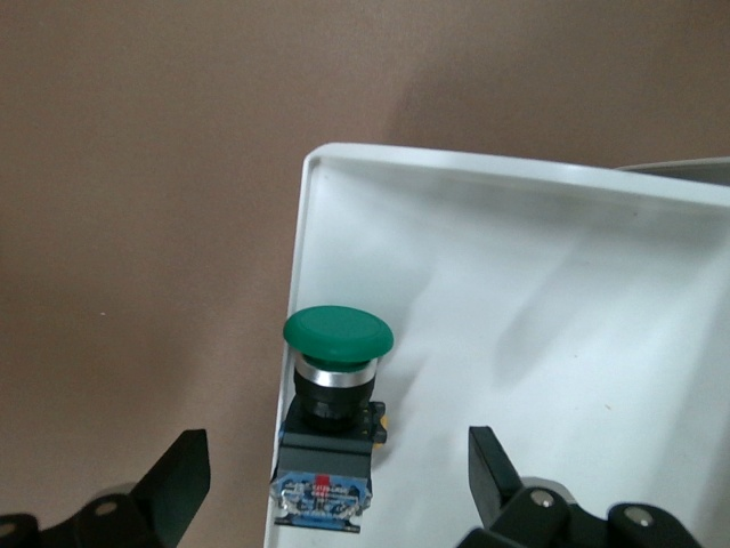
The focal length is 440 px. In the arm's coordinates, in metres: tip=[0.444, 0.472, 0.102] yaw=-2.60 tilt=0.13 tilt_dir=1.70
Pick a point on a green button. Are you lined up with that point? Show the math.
Green button: at (346, 336)
Spot straight below the gripper: (338, 436)
Offset right in the image ≈ 0.005 m
Offset up in the image ≈ 0.043 m
Image right, in the arm's axes = (cos(yaw), sin(yaw)) = (cos(-2.60), sin(-2.60)) = (-0.857, -0.516)
Image up, in the arm's axes = (-sin(yaw), cos(yaw)) = (0.516, -0.857)
Move = offset right × image right + offset up × image up = 0.005 × (-0.857, -0.516) + 0.043 × (0.516, -0.857) = (0.018, -0.039) m
New position = tip + move = (0.444, 0.472) + (0.018, -0.039) = (0.462, 0.433) m
Distance to move = √(0.018² + (-0.039)²) = 0.043 m
Lined up (within 0.02 m)? 0.043 ≥ 0.02, so no
